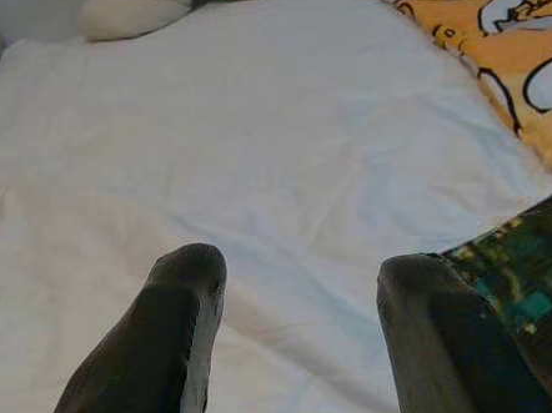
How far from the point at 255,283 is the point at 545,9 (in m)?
0.526

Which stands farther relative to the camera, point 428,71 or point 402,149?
point 428,71

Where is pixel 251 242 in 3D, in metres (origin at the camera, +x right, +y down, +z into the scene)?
(-0.020, 0.029, 0.407)

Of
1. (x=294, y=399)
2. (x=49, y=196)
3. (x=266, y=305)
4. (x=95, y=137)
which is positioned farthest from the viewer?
(x=95, y=137)

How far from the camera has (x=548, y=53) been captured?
533mm

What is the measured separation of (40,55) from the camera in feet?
3.431

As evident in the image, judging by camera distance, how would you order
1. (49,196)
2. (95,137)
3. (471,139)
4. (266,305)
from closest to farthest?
(266,305) → (471,139) → (49,196) → (95,137)

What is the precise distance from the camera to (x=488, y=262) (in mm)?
331

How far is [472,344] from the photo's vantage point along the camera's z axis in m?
0.065

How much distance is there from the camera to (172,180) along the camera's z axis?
0.518 metres

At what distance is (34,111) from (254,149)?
17.64 inches

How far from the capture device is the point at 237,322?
34.0cm

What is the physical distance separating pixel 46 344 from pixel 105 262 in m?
0.087

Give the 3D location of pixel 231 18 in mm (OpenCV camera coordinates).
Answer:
(-82, -347, 936)

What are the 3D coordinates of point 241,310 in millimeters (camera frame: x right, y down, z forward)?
(-24, 72, 349)

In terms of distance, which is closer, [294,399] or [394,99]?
[294,399]

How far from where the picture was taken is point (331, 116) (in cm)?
55.2

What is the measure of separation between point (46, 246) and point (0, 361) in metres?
0.132

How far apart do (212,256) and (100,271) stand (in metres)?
0.349

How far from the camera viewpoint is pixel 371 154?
473 millimetres

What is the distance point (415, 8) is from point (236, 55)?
10.73 inches

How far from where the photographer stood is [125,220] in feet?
1.554

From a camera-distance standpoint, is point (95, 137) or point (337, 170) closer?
point (337, 170)
